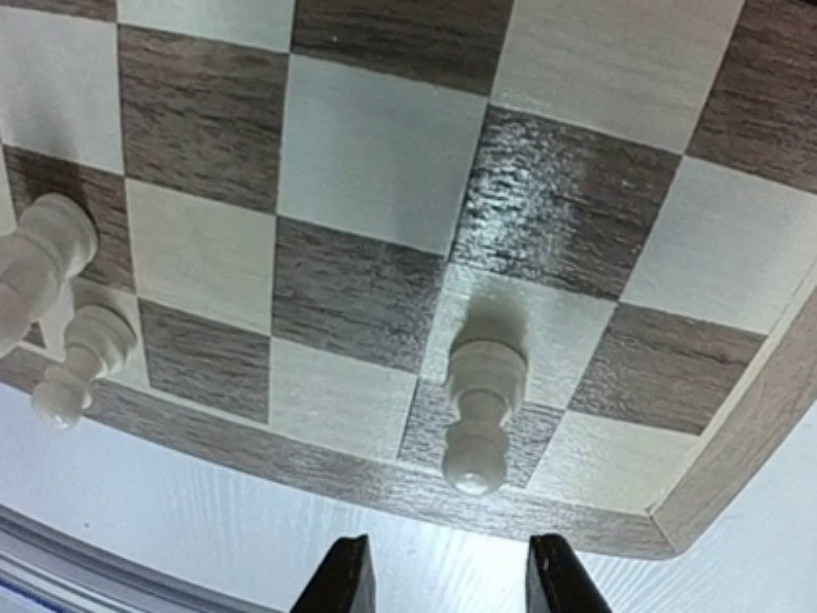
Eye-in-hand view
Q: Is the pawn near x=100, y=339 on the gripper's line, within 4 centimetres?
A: No
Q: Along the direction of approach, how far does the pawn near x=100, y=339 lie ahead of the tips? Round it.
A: 0.04 metres
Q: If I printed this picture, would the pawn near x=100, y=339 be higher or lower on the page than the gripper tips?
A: Higher
